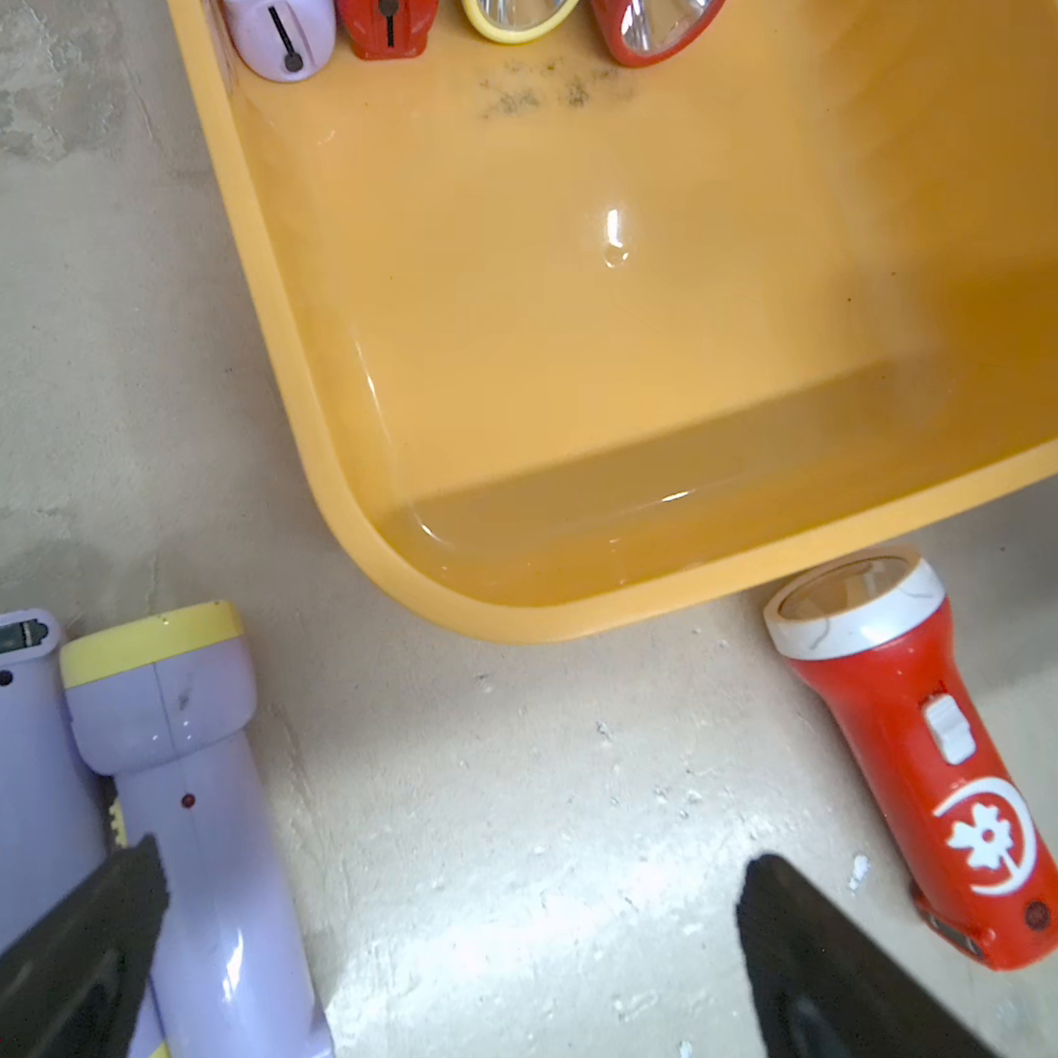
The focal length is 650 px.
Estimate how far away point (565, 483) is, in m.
0.218
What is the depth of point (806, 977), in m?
0.079
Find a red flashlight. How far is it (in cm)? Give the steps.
Position in the image: (392, 26)
Edges: (338, 12), (435, 12)
Size in pixels = 435 - 338 = 97 px
Real size ≈ 3.2 cm
Depth = focal length * real size / size in pixels = 650 * 3.2 / 97 = 21.4 cm
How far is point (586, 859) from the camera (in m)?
0.201
